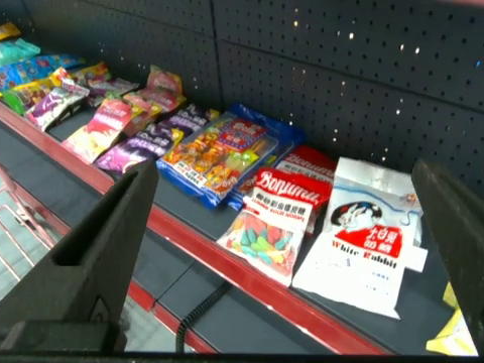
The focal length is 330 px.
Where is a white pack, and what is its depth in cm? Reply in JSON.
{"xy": [363, 251], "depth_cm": 45.9}
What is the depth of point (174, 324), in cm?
84.6
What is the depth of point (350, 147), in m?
0.629
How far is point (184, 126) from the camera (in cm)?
70.7
